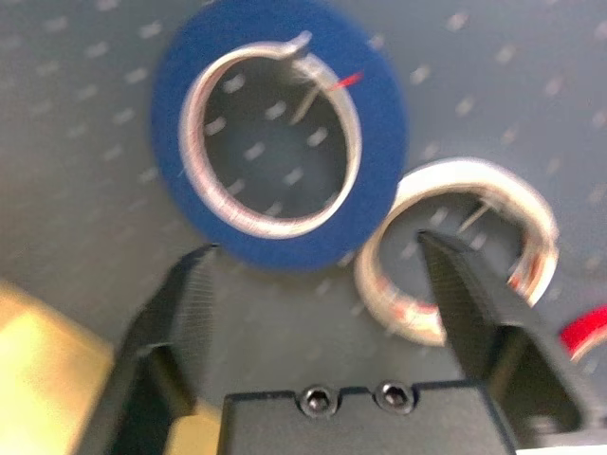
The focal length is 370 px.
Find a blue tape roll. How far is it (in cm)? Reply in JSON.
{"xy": [230, 24], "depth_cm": 18.3}
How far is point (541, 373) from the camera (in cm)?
7.7
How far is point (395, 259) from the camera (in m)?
0.24
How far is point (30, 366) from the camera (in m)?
0.26
